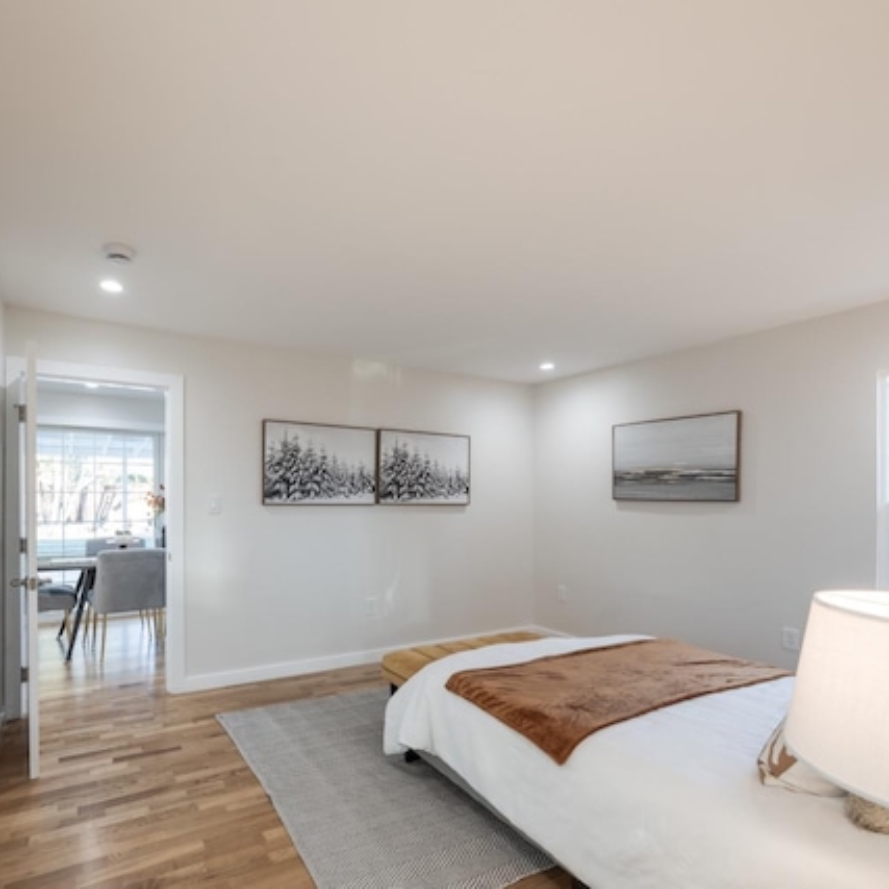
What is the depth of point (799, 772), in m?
1.575
